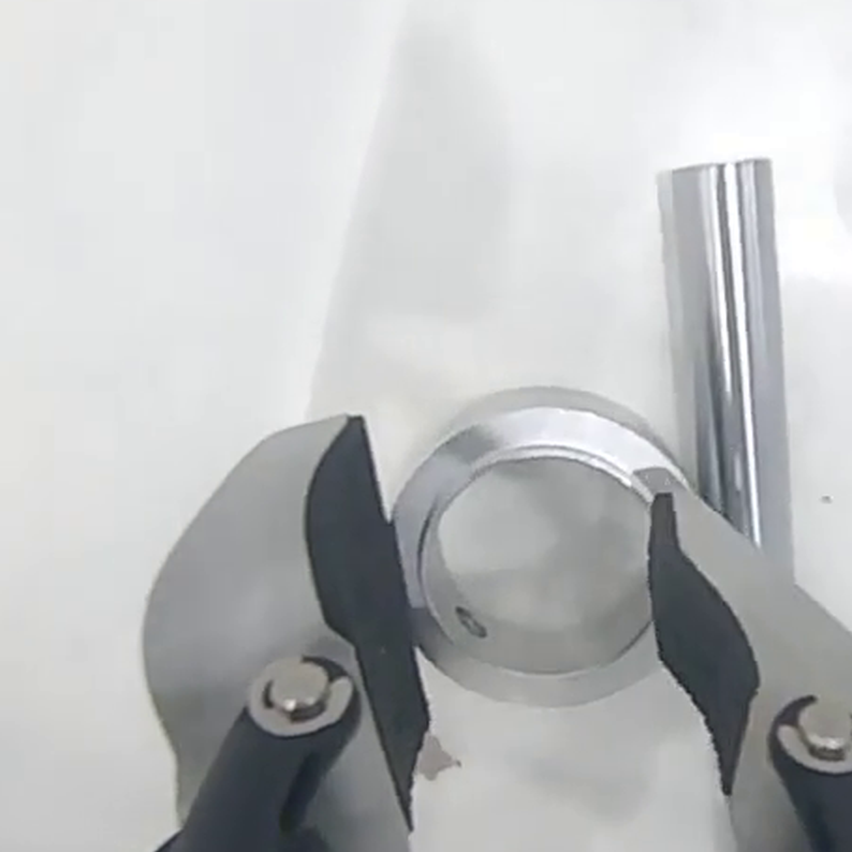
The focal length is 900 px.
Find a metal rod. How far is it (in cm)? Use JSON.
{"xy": [725, 347], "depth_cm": 13.5}
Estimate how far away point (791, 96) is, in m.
0.126
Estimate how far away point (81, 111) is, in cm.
12.5
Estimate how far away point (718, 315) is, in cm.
13.4
